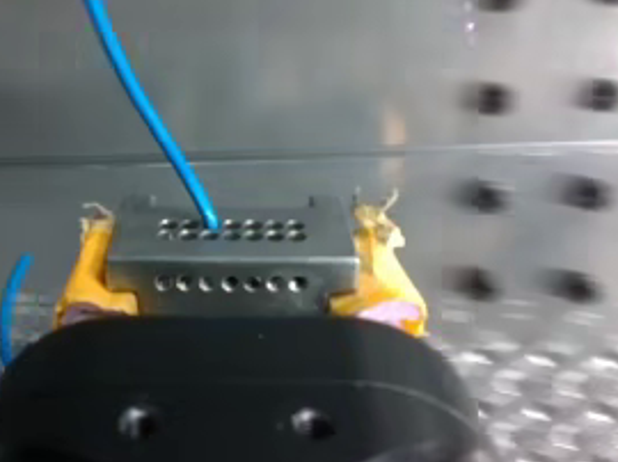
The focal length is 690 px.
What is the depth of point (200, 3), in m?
0.237
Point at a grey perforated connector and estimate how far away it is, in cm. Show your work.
Position in the image: (227, 266)
Edges: (108, 256), (355, 256)
Apparent size = 355 - 108 = 247 px
Physical size ~ 4.1 cm
Distance from the camera = focal length * physical size / apparent size = 690 * 4.1 / 247 = 11.5 cm
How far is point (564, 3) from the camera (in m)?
0.218
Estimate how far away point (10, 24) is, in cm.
24.5
